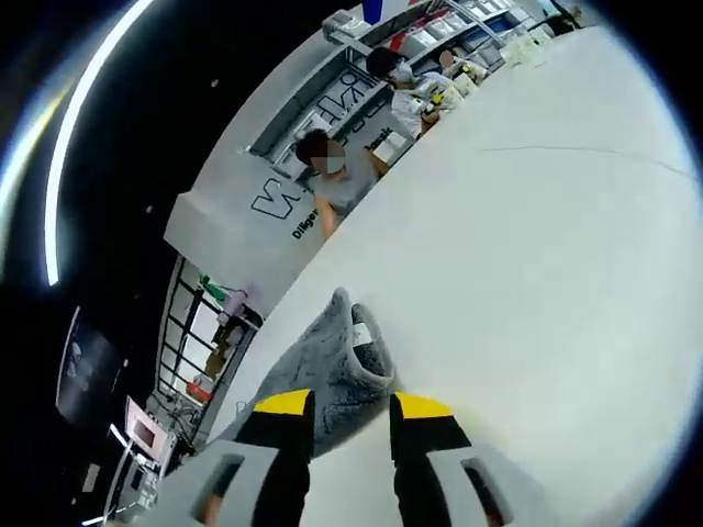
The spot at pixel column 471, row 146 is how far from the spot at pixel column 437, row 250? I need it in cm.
22.8
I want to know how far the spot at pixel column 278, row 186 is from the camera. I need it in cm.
267.1
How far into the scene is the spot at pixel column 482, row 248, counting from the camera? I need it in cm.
15.7
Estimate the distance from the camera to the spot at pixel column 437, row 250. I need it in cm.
21.4
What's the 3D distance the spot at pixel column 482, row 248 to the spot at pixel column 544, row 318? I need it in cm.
8.4
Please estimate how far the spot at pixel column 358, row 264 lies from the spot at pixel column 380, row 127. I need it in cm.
263.3
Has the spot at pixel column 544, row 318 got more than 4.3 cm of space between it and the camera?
yes
